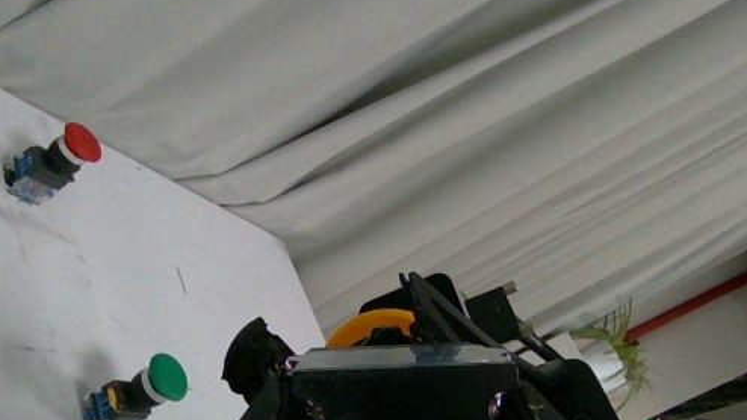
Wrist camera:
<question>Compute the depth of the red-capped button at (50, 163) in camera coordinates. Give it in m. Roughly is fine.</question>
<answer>0.50</answer>
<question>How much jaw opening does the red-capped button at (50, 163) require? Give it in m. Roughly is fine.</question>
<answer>0.04</answer>
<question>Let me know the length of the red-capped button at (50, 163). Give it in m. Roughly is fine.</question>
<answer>0.08</answer>
